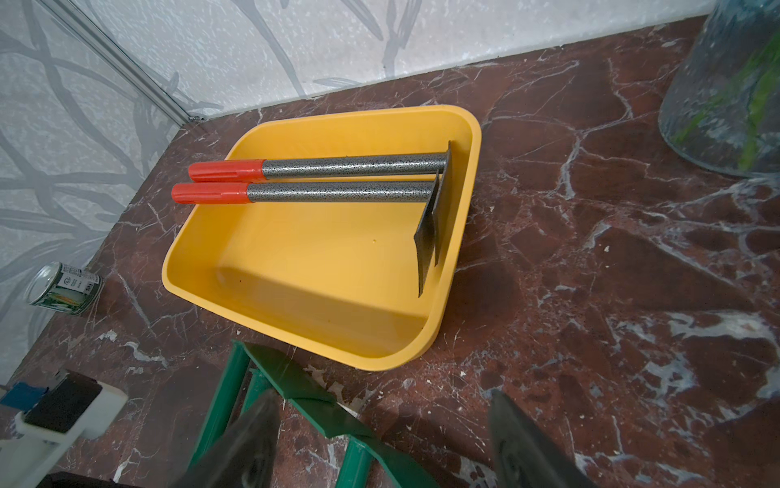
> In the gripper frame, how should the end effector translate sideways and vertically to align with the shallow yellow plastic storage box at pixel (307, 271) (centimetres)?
9 cm to the left and 9 cm down
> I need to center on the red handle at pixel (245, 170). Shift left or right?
left
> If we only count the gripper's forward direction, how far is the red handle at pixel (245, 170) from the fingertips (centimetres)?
28 cm
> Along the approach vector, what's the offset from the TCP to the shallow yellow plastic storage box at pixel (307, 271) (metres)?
0.23 m
